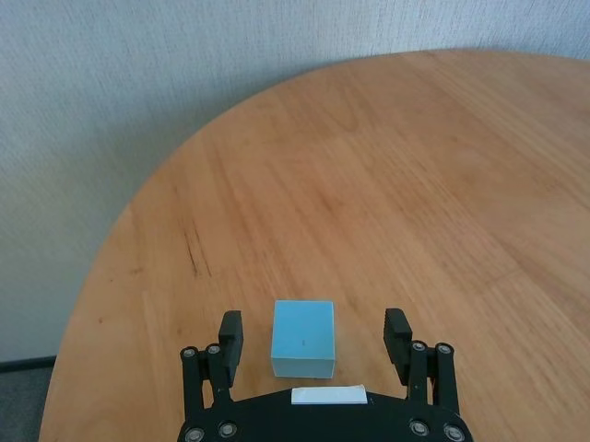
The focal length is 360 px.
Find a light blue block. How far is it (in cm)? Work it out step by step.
Pixel: (304, 339)
Edges: (303, 300), (303, 378)
Size in pixels = 378 - 300 = 78 px
True size: about 4.0 cm
Depth = focal length * true size / size in pixels = 360 * 4.0 / 78 = 18.5 cm
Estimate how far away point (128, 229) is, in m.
0.258
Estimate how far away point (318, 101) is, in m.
0.348
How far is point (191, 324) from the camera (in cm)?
21.1
